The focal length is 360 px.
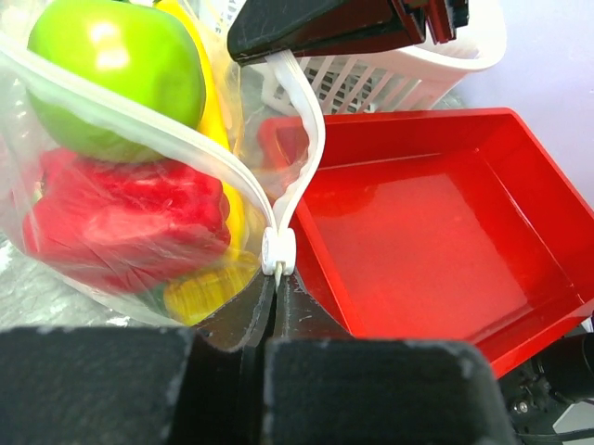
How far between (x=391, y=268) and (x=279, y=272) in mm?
312

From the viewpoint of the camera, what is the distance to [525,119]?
626 millimetres

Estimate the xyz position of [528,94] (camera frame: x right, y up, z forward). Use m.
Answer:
(0.398, 0.224, 0.614)

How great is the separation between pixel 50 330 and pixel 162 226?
127 mm

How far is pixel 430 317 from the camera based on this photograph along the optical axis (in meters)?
0.399

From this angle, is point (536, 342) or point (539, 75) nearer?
point (536, 342)

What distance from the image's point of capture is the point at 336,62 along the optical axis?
38.4cm

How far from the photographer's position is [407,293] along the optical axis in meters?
0.404

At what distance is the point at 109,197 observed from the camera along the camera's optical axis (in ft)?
0.507

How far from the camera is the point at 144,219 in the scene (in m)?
0.156

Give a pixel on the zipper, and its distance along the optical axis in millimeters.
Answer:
[316,135], 160 millimeters

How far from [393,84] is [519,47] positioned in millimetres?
364

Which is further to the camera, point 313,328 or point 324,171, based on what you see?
point 324,171

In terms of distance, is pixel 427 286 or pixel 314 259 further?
pixel 427 286

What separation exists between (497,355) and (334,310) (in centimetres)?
16.4

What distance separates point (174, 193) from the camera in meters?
0.158

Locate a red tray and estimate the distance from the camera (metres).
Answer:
(418,231), 0.455 metres

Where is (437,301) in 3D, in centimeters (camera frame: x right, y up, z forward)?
(16.2, -8.8, 41.4)

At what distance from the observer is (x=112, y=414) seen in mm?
29
